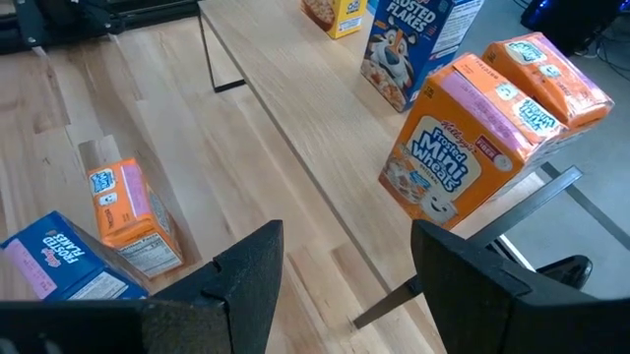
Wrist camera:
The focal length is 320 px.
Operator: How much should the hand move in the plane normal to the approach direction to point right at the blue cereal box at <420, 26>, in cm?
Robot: 7.1 cm to the right; 8.0 cm up.
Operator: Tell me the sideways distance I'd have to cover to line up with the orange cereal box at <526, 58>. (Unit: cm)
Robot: 11.6 cm to the right.
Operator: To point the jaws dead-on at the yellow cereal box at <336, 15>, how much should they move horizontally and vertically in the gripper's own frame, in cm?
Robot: 0.5 cm to the right; 10.0 cm up.
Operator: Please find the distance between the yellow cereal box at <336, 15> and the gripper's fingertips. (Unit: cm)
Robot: About 31.6 cm.
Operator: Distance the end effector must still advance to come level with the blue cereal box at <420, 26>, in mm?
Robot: About 192 mm.
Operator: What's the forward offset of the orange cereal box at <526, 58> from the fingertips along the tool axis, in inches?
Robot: About 4.5 in.
